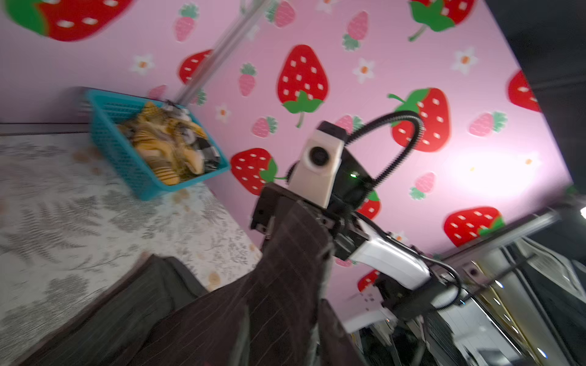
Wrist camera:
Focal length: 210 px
Question: Out of the point at [122, 18] and the point at [338, 114], which one is the farther away?
(A) the point at [338, 114] (B) the point at [122, 18]
Answer: A

Question: What depth does the camera see the teal basket at [127, 159] at?
(A) 69.3 cm (B) 104.8 cm (C) 45.9 cm
Answer: C

Question: For this image, is the point at [425, 219] less than 160 cm away from the camera?
(A) Yes (B) No
Answer: A

Question: In the actual world, the teal basket at [127, 159] is how far from the point at [407, 23]?
(A) 79.3 cm (B) 157.8 cm (C) 39.8 cm (D) 314.1 cm
Answer: A

